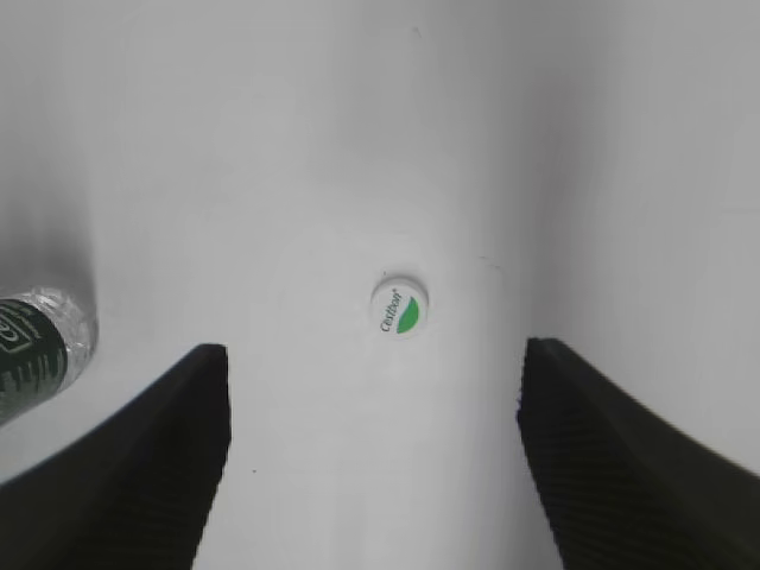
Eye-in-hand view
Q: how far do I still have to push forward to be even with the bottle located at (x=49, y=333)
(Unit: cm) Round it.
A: Roughly 16 centimeters ahead of the tips.
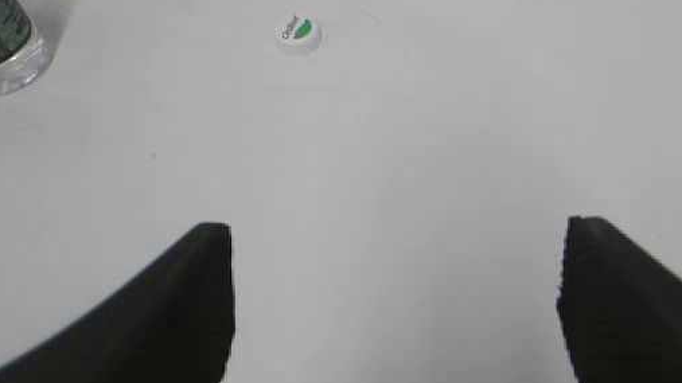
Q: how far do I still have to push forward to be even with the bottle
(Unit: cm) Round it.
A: Roughly 32 centimeters ahead of the tips.
